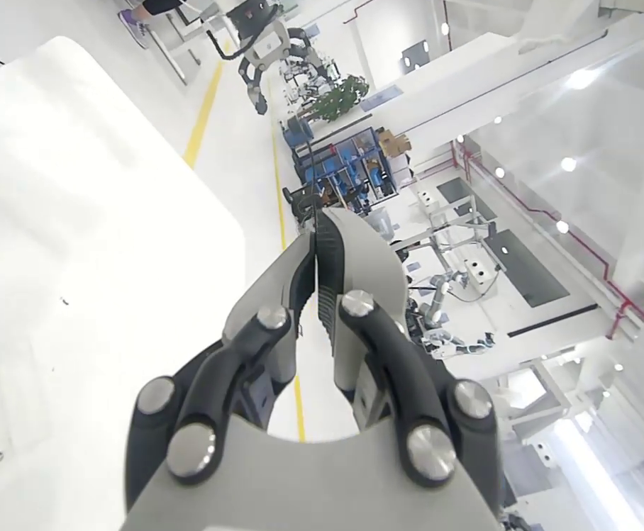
1. depth check: pixel (146, 137) vs the black strip at (313, 187), which is farther
The black strip at (313, 187).
2. I need to know which is nearer the camera, pixel (551, 231) or pixel (70, 321).
Pixel (70, 321).
3. Give the depth of pixel (502, 220) relative to the camera. A rough figure will do.
Approximately 23 ft.
4. how far away is the black strip at (313, 187) from pixel (252, 206)
A rough figure will do.
Approximately 5 ft.
